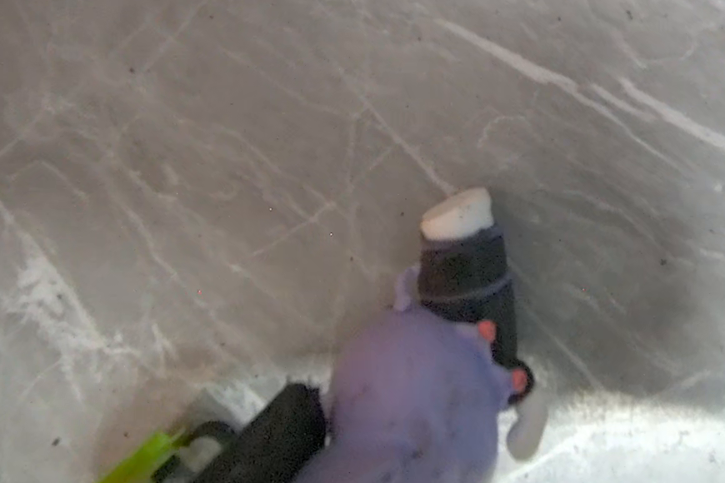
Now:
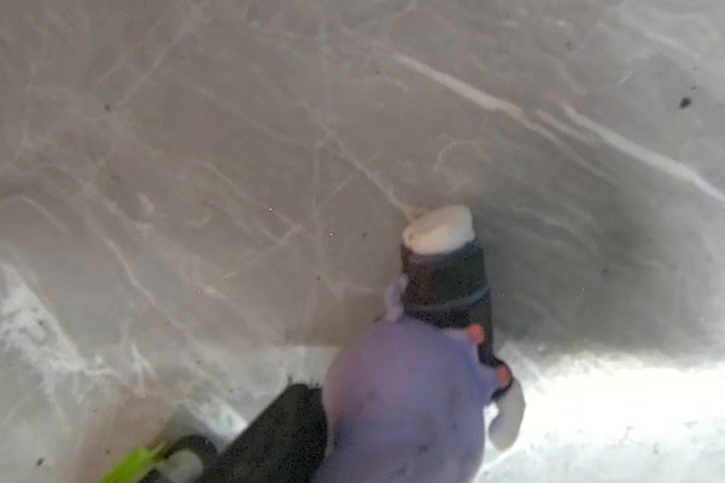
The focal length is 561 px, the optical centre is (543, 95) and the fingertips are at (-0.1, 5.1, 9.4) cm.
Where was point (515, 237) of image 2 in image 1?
[564, 222]
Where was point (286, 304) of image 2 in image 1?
[315, 285]
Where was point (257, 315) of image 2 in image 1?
[285, 296]
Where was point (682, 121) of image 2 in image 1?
out of view
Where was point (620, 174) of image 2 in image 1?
[682, 157]
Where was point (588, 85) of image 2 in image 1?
[650, 58]
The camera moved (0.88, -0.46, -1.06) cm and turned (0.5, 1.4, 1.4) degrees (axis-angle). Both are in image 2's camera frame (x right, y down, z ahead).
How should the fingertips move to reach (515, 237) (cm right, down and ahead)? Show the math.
Match in image 1: (564, 222)
Lens distortion: small
Without the rotation = (564, 222) rotated by (-0.5, -1.4, -1.4) degrees = (553, 227)
Parallax in x = 553 − 515 = 38 px
Pixels from centre = 553 − 543 = 10 px
Depth = (focal length × move right − pixels from centre × move ahead) ÷ parallax = (561 × 0.88 − 10 × (-1.06)) ÷ 38 = (493.68 − (-10.6)) ÷ 38 = 504.28 ÷ 38 = 13.3 cm
Right of the camera ≈ -0.7 cm
Down from the camera ≈ 3.1 cm
From the fingertips = (right, down, depth) − fingertips = (-0.7, 3.1, 13.3) − (-0.1, 5.1, 9.4) = (-0.6, -2.0, 3.9) cm
If I closed now, would that point be between the fingertips? no
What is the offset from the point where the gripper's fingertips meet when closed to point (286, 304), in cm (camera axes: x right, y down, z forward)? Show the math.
Match in image 1: (315, 285)
Lens distortion: small
Without the rotation = (315, 285) rotated by (-0.5, -1.4, -1.4) degrees = (303, 298)
Parallax in x = 303 − 286 = 17 px
Pixels from centre = 303 − 543 = -240 px
Depth = (focal length × move right − pixels from centre × move ahead) ÷ parallax = (561 × 0.88 − (-240) × (-1.06)) ÷ 17 = (493.68 − 254.4) ÷ 17 = 239.28 ÷ 17 = 14.1 cm
Right of the camera ≈ -6.5 cm
Down from the camera ≈ 4.9 cm
From the fingertips = (right, down, depth) − fingertips = (-6.5, 4.9, 14.1) − (-0.1, 5.1, 9.4) = (-6.4, -0.2, 4.7) cm
If I closed now, would that point be between the fingertips? no
